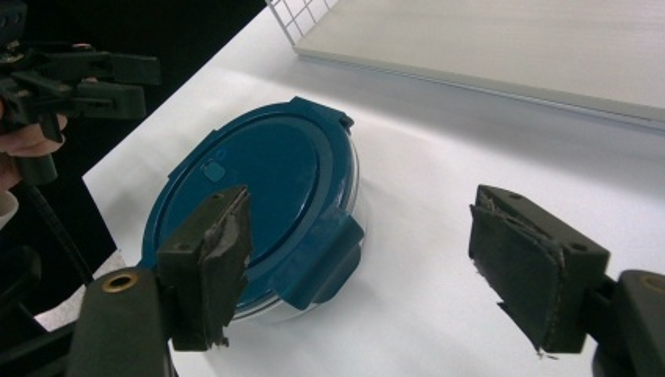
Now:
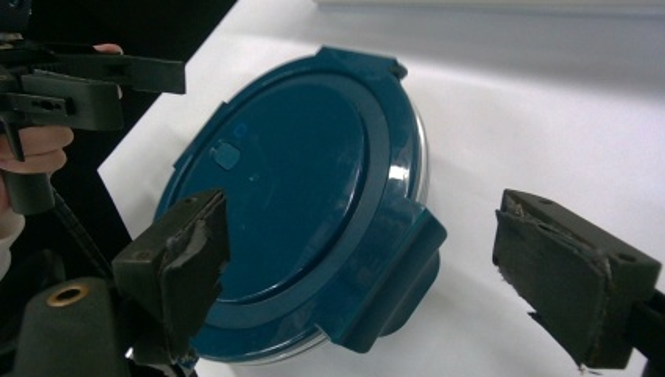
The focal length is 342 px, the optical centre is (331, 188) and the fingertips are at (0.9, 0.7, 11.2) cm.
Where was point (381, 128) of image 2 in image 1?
[329, 160]
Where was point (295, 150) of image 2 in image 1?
[266, 171]
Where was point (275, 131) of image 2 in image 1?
[253, 156]
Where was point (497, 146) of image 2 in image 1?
[419, 181]
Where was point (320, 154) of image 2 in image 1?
[283, 175]
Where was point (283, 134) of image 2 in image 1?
[258, 159]
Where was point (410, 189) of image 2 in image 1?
[341, 202]
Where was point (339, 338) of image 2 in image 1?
[285, 297]
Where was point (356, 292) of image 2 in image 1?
[299, 267]
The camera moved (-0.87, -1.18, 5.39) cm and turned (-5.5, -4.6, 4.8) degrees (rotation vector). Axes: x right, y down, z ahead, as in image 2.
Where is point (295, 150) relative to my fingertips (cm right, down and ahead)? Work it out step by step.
Match in image 1: (266, 171)
Lens distortion: small
Without the rotation = (266, 171) rotated by (5.5, 4.6, -4.8) degrees = (291, 143)
Disparity in y = 143 - 150 = -7 px, too small to triangulate
Estimated depth ≈ 15.0 cm
Right of the camera = (x - centre x) · depth / focal length = (295 - 331) · 15.0 / 342 = -1.6 cm
Down from the camera = (y - centre y) · depth / focal length = (150 - 188) · 15.0 / 342 = -1.7 cm
Offset = (right, down, depth) - fingertips = (-1.6, -1.7, 15.0) - (0.9, 0.7, 11.2) = (-2.5, -2.4, 3.8) cm
Between the fingers? no
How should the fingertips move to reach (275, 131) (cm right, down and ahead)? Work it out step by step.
Match in image 1: (253, 156)
Lens distortion: small
Without the rotation = (253, 156) rotated by (5.5, 4.6, -4.8) degrees = (277, 129)
Disparity in x = 277 - 275 = 2 px, too small to triangulate
Estimated depth ≈ 16.4 cm
Right of the camera = (x - centre x) · depth / focal length = (275 - 331) · 16.4 / 342 = -2.7 cm
Down from the camera = (y - centre y) · depth / focal length = (131 - 188) · 16.4 / 342 = -2.7 cm
Offset = (right, down, depth) - fingertips = (-2.7, -2.7, 16.4) - (0.9, 0.7, 11.2) = (-3.6, -3.4, 5.2) cm
Between the fingers? no
